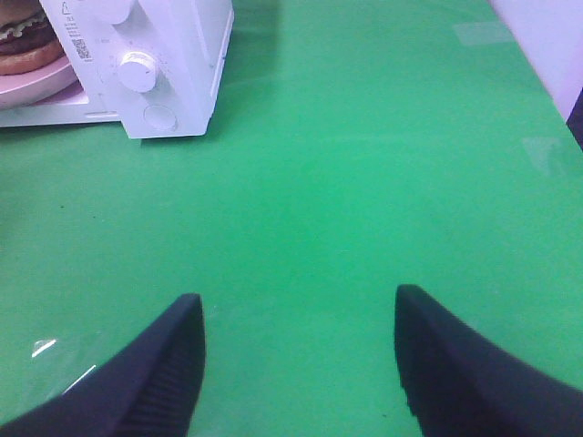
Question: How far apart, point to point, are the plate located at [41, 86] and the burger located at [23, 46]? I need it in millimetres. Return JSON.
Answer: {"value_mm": 53}

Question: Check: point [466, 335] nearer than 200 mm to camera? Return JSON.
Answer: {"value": true}

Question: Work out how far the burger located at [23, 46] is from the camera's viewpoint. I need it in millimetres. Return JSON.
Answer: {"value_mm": 492}

